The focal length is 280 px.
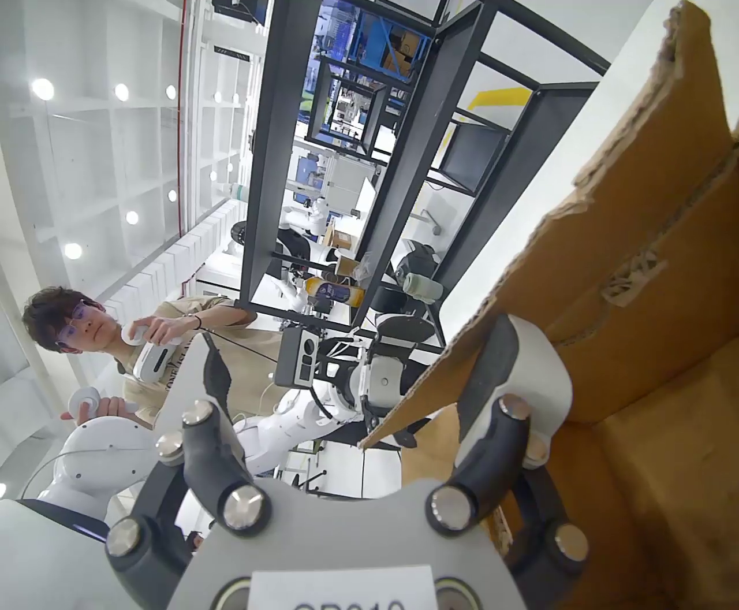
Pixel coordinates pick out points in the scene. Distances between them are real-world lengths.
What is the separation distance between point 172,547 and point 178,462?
19 millimetres

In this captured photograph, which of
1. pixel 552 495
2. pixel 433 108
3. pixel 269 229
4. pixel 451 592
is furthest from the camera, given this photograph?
pixel 269 229

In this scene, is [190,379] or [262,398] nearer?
[190,379]

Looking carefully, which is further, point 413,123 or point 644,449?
point 413,123

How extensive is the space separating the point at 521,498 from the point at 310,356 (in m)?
0.252

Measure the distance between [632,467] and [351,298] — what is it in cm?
62.9

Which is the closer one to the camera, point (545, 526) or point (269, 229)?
point (545, 526)

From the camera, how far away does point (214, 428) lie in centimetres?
7.3

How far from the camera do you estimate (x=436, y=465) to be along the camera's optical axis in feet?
0.818

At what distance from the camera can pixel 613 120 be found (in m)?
0.332

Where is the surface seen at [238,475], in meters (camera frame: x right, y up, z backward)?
(-0.028, -0.040, -0.064)

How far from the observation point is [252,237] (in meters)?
0.598

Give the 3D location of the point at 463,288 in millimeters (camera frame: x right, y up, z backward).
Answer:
(223, 29, -594)

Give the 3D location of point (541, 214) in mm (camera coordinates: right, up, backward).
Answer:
(291, 141, -430)

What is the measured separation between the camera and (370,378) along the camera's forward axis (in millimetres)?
304

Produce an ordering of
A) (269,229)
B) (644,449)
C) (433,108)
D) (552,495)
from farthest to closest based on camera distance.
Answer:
(269,229), (433,108), (644,449), (552,495)

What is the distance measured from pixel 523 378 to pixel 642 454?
253 millimetres

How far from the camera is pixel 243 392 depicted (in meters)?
0.812

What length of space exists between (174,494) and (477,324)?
109 millimetres

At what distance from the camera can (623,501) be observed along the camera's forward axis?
20.9 cm

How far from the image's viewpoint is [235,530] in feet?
0.172

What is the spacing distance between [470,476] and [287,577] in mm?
42

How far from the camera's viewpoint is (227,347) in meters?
0.863
